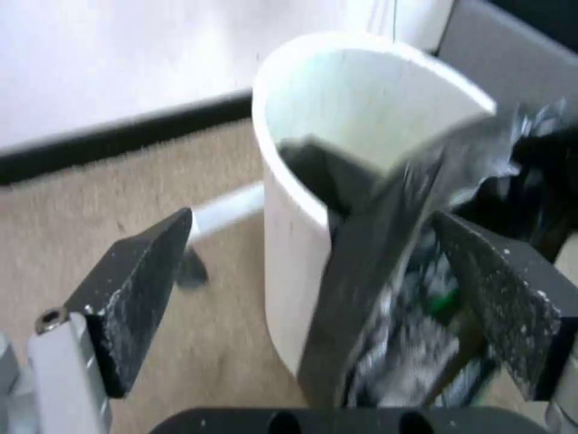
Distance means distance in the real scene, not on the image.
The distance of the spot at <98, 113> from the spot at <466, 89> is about twenty-two inches.
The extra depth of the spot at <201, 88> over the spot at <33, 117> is five inches.
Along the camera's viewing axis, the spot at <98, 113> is twenty inches out.
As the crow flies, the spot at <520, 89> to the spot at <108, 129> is forty inches.
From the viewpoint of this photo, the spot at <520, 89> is thirty-one inches away.
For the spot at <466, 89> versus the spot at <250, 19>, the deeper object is the spot at <250, 19>.
